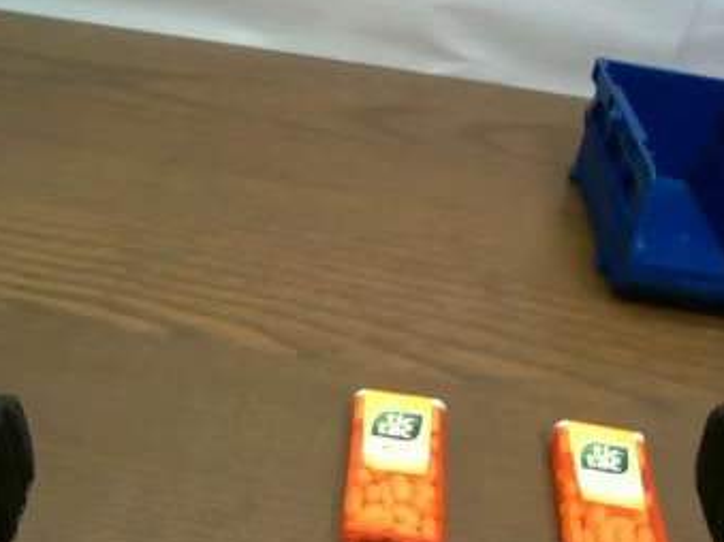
**With 2.4 inches more along my pointing direction, would I still be short of the orange box near (396, 472)? (Y/N)**
Y

**Which way, up or down in the wrist camera picture, should the jaws move so they point straight at the orange box near (396, 472)?**
down

